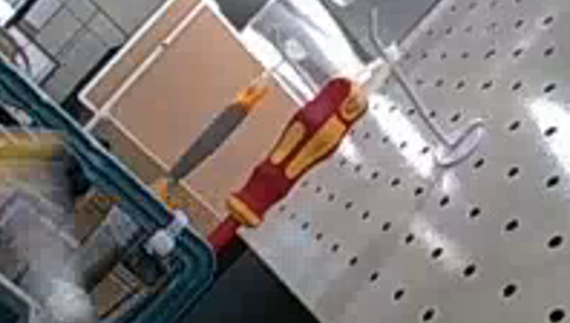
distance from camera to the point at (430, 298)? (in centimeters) roughly 31 cm
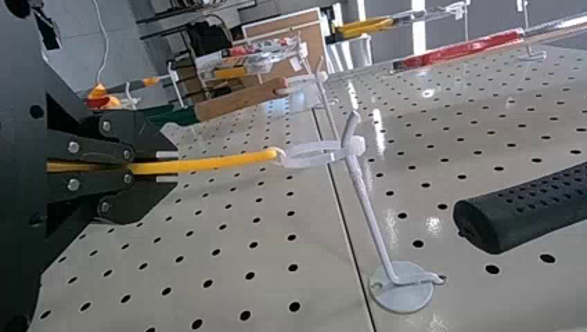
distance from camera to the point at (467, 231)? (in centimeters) roughly 12 cm
